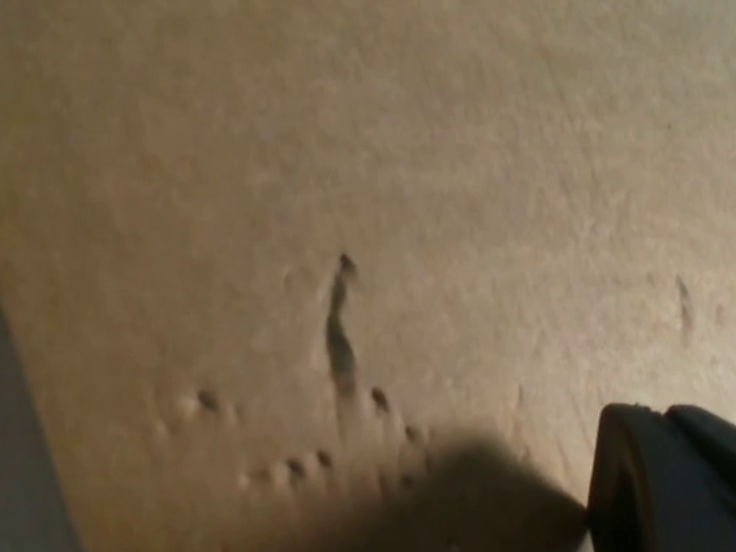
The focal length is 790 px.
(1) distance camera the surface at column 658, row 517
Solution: roughly 3.4in
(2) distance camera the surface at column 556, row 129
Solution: roughly 6.6in
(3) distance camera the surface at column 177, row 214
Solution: roughly 4.3in
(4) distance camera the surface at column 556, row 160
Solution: roughly 6.4in
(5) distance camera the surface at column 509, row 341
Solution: roughly 5.3in
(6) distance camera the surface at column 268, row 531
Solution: roughly 4.0in
